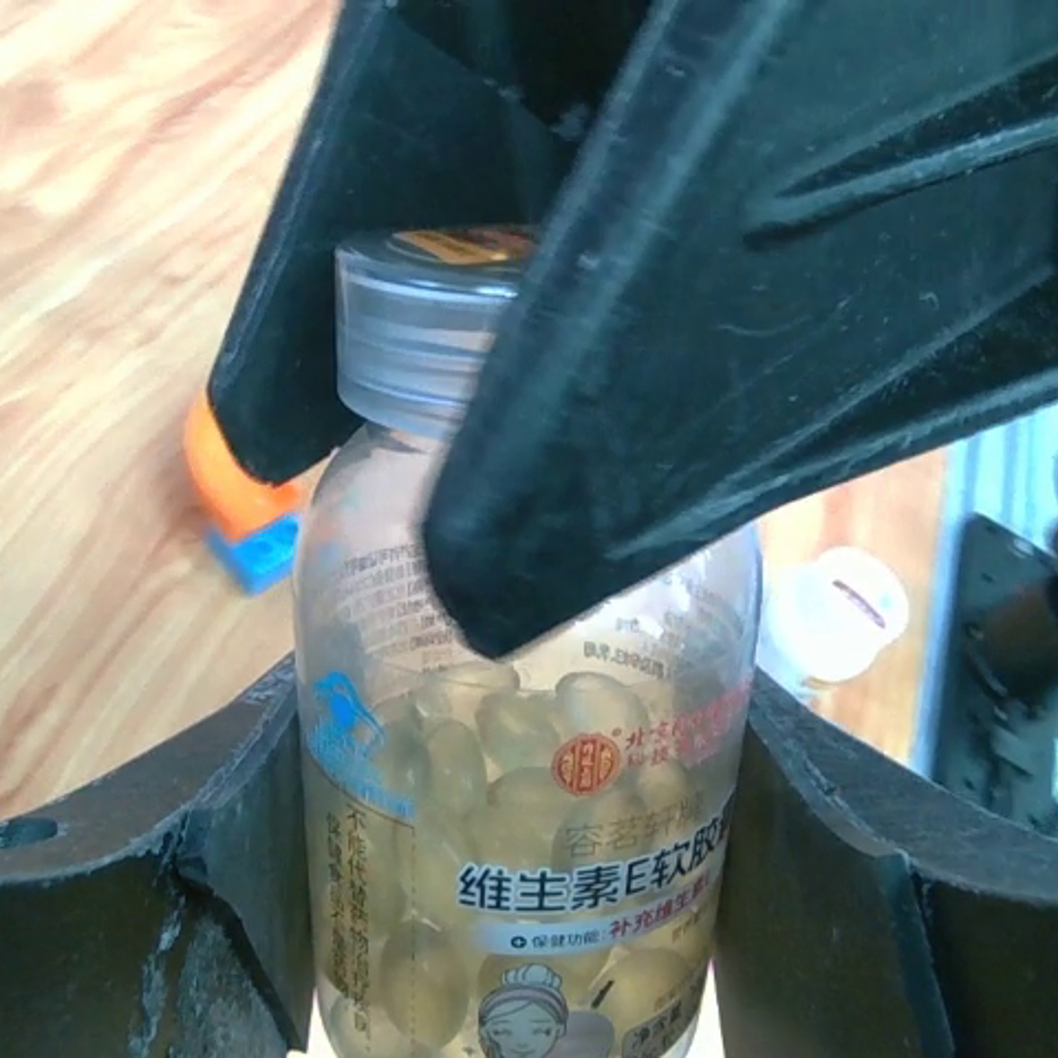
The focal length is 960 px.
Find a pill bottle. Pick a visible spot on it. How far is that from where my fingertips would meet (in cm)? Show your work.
Where the fingertips would meet: pixel (521, 650), depth: about 14.9 cm
Pill bottle: pixel (523, 776), depth: about 8.9 cm
Forward = object depth - fingertip depth = 8.9 - 14.9 = -6.0 cm
Right of the fingertips: about 0.1 cm
Down from the fingertips: about 0.5 cm
Distance = sqrt(forward^2 + right^2 + down^2) = sqrt((-6.0)^2 + 0.1^2 + 0.5^2) = 6.0 cm
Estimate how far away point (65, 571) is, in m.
0.379
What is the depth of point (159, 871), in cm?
6.5
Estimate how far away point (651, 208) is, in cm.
6.1
